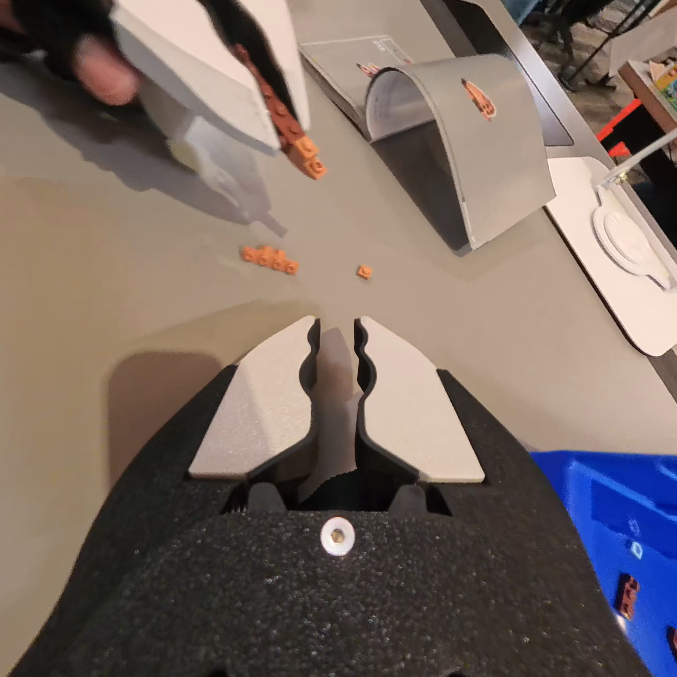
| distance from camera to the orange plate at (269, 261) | 6 in |
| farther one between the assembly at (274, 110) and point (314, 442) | the assembly at (274, 110) |
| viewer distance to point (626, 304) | 11 in |
